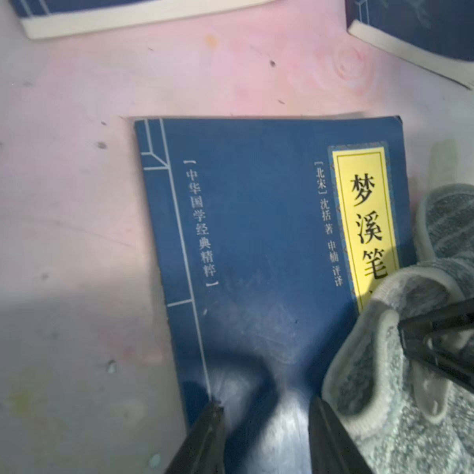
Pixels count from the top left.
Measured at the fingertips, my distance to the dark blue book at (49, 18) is 148 mm.
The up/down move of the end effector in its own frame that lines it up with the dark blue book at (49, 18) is 115 mm up.
